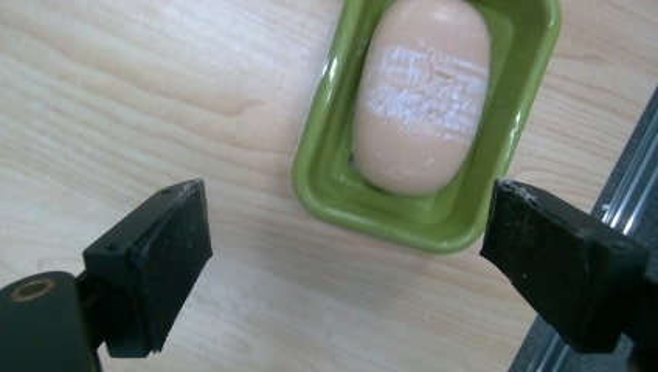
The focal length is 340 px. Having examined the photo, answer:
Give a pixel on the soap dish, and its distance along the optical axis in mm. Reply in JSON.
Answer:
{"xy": [342, 199], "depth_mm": 161}

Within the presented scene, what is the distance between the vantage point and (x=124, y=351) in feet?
0.22

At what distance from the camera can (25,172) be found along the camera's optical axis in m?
0.18

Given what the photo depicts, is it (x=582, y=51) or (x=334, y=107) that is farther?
(x=582, y=51)

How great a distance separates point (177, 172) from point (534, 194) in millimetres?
164

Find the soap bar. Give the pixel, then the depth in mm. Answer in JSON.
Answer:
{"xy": [422, 99], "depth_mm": 143}

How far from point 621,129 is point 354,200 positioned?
15.7 centimetres

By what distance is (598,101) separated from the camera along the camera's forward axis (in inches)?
7.27

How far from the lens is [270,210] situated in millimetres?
185

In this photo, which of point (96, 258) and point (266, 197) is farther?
point (266, 197)

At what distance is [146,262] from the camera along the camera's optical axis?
0.07m

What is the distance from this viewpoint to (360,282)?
7.57 inches

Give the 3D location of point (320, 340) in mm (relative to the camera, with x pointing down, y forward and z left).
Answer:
(90, 196, 4)

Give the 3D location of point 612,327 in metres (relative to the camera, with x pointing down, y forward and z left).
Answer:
(0.028, 0.066, -0.056)

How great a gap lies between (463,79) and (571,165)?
98 mm

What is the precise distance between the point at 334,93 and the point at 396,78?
0.03 meters

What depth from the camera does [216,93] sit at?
17.6 centimetres

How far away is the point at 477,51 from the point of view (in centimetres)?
14.3

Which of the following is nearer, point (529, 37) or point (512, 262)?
point (512, 262)
